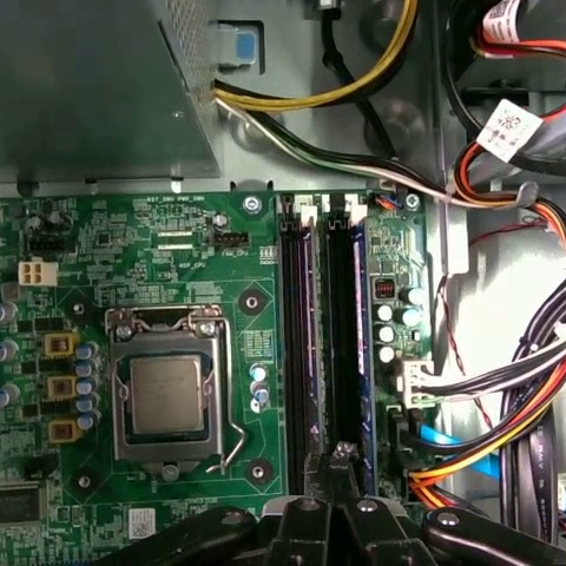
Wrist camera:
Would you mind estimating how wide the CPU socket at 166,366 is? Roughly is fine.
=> 47 millimeters.
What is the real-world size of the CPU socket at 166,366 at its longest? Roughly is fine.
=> 67 millimeters.
